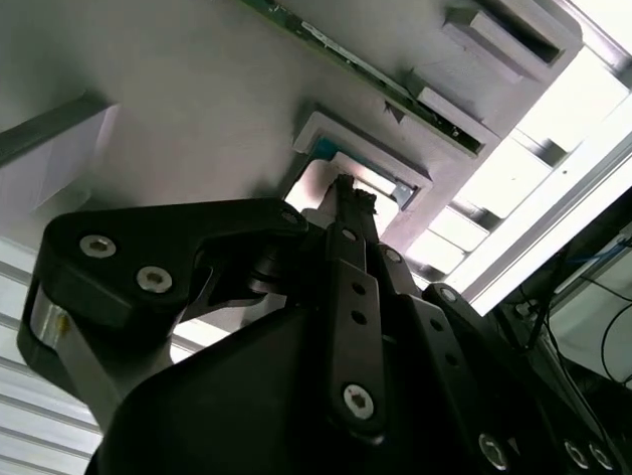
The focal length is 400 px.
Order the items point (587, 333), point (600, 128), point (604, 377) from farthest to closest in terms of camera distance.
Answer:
point (604, 377) → point (587, 333) → point (600, 128)

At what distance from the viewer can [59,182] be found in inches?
5.76

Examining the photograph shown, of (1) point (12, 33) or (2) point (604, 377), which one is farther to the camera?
(2) point (604, 377)

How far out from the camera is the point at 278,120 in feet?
0.529

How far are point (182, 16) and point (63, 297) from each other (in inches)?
4.51

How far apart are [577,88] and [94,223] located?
7.10 inches

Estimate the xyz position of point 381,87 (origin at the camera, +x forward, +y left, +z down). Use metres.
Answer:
(0.135, -0.022, -0.051)

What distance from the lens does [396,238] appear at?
19.0 centimetres

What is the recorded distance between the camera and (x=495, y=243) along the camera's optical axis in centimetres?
20.1

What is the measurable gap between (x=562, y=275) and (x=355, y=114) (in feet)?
3.457

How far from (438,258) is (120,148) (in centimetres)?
15.9

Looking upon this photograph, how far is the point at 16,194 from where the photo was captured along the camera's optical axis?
0.119 metres

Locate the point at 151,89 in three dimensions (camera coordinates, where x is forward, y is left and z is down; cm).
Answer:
(15.5, 6.5, -5.8)

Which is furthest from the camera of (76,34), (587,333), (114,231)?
(587,333)

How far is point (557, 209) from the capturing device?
0.623ft

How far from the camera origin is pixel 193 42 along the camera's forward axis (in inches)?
5.75

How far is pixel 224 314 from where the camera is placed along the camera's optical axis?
0.221 m

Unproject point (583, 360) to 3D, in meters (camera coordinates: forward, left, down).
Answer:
(1.283, -0.866, 0.399)

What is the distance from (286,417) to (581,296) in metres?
1.310

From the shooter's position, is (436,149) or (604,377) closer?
(436,149)

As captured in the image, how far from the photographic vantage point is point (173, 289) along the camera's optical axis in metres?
0.074

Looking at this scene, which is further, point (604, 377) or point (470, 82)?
point (604, 377)

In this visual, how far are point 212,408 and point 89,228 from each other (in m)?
0.043
